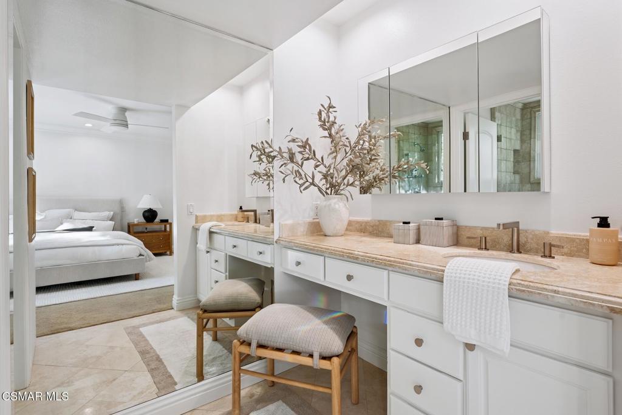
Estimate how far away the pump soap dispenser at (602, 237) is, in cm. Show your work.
Edges: (604, 215), (604, 265)
True size ≈ 18.5 cm
Apparent size = 265 − 215 = 50 px
Focal length ≈ 290 px
Distance = focal length × true size ÷ apparent size = 290 × 18.5 ÷ 50 = 107.3 cm
